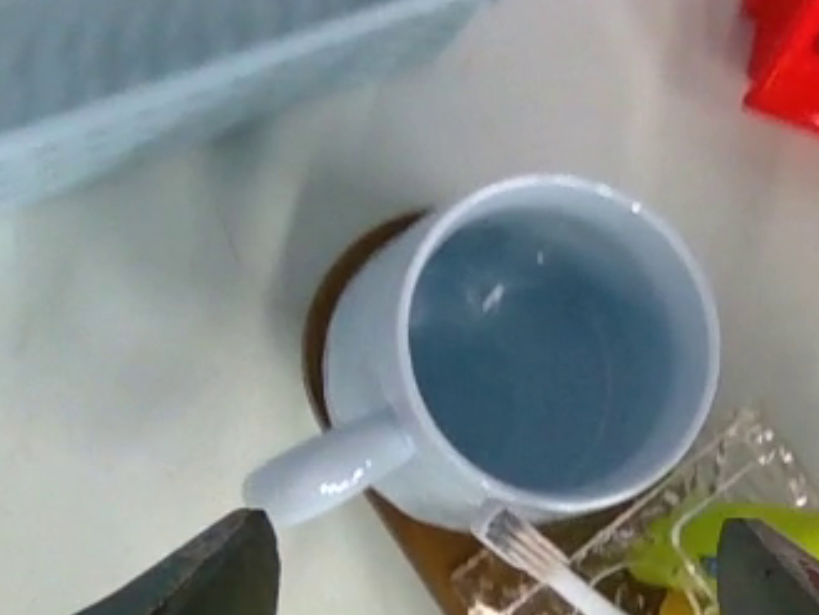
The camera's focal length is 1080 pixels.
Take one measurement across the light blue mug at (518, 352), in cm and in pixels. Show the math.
True size ≈ 11.6 cm
Edges: (324, 352), (718, 352)
Size in pixels = 718 - 324 = 394 px
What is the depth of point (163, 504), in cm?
35.6
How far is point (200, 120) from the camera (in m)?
0.338
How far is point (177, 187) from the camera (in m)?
0.369
